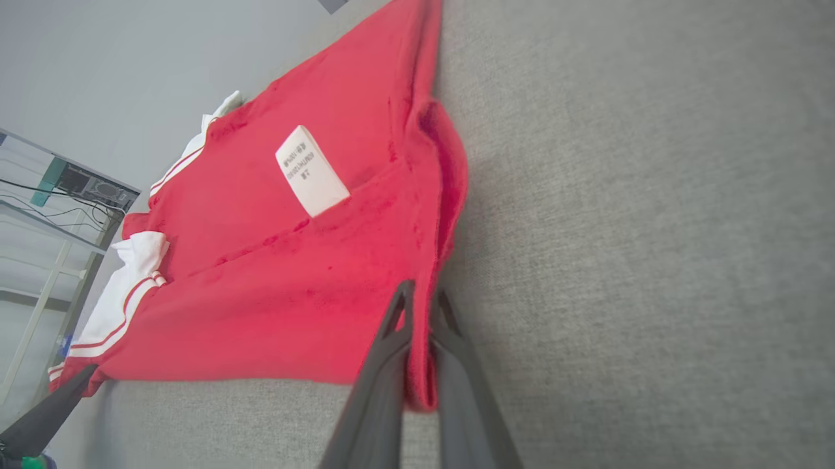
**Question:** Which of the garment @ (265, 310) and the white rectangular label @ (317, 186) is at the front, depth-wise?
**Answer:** white rectangular label

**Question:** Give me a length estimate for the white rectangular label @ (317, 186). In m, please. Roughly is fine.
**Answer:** 0.03

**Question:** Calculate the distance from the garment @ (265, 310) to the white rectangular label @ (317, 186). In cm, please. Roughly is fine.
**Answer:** 7

